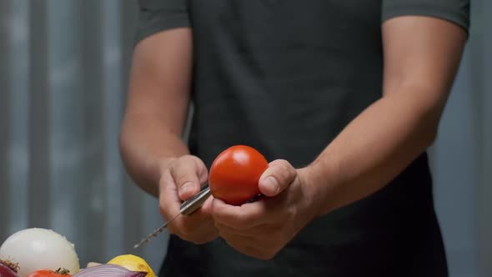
Depth to the knife at 183,210, please.
[1] 2.7 meters [2] 1.3 meters
2
Now determine: the spot at pixel 229,78 or the red tomato at 237,174, which is farther from the camera?
[1] the red tomato at 237,174 [2] the spot at pixel 229,78
2
Depth to the spot at pixel 338,148, please.
[1] 2.5 meters [2] 1.5 meters
2
What distance separates the spot at pixel 278,110 from the camera?
[1] 3.3 meters [2] 1.7 meters
2
